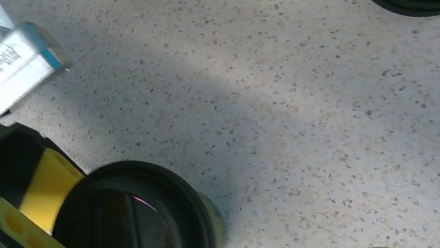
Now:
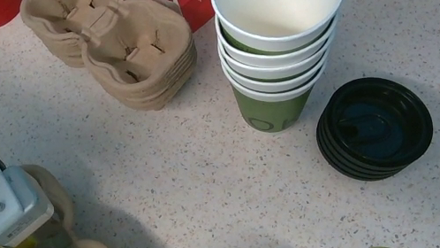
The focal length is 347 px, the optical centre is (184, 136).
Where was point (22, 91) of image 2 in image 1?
out of view
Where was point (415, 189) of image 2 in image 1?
out of view
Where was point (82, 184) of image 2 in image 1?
hidden
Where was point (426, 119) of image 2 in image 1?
out of view
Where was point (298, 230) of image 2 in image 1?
[324, 93]
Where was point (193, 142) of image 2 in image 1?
out of view
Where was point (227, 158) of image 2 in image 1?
[232, 12]
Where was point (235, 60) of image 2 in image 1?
out of view
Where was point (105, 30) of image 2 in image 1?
out of view
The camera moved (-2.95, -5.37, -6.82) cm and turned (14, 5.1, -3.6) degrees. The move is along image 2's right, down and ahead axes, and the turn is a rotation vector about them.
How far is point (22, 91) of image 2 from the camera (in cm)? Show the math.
Match in image 1: out of view, so can't triangulate
Estimated depth ≈ 48.1 cm
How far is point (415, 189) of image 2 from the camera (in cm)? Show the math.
Match in image 1: out of view, so can't triangulate
Estimated depth ≈ 33.0 cm
